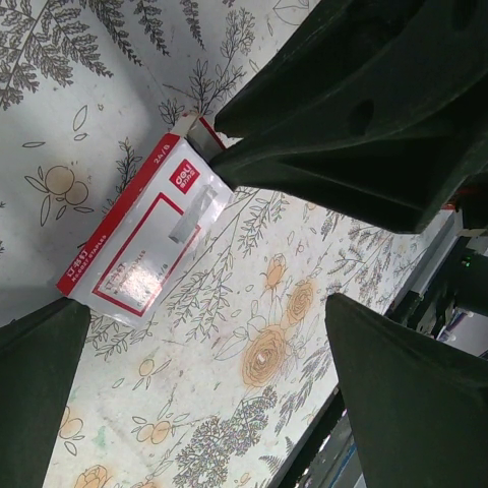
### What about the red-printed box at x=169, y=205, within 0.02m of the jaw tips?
no

